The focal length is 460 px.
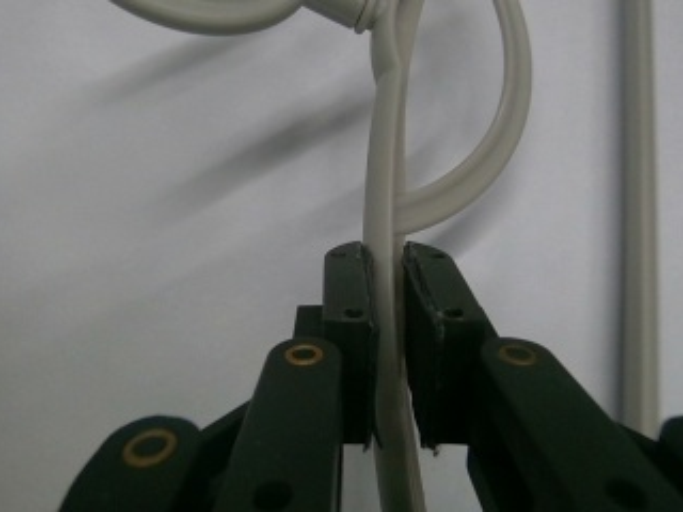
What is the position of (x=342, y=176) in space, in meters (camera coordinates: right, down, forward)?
(0.000, -0.026, 0.148)

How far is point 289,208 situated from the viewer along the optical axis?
0.14 m

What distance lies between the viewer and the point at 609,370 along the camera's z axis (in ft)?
0.44

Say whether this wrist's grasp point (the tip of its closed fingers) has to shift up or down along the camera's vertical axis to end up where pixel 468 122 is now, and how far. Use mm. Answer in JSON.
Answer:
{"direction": "up", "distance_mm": 53}

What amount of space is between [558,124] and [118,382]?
0.532 feet

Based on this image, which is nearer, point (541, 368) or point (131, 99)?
point (541, 368)

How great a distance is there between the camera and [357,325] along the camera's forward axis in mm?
75

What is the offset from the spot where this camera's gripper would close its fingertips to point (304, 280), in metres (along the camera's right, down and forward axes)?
(-0.020, 0.000, 0.022)

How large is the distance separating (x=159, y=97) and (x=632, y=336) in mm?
166

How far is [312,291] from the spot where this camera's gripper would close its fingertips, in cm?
2.7

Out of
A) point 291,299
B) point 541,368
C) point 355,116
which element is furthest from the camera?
point 355,116

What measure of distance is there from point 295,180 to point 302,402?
96 millimetres

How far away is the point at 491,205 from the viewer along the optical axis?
0.15 metres

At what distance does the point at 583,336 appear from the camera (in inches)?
5.37

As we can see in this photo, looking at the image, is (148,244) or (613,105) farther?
(613,105)

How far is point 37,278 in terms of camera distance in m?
0.13

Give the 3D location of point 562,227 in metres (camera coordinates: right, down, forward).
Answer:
(0.071, -0.009, 0.148)

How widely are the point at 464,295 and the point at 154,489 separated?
0.180 ft

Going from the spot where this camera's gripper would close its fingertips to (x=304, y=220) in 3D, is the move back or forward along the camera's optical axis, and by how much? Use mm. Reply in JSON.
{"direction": "forward", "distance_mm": 28}

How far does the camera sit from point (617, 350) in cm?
13.6

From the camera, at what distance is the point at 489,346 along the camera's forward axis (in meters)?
0.07

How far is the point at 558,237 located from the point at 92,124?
6.01 inches

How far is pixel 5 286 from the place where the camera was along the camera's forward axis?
0.417 ft

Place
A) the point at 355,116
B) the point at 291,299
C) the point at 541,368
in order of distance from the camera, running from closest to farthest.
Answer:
the point at 541,368
the point at 291,299
the point at 355,116

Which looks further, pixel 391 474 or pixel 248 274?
pixel 248 274

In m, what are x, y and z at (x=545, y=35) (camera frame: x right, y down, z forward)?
(0.078, -0.085, 0.177)

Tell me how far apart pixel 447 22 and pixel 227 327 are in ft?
0.45
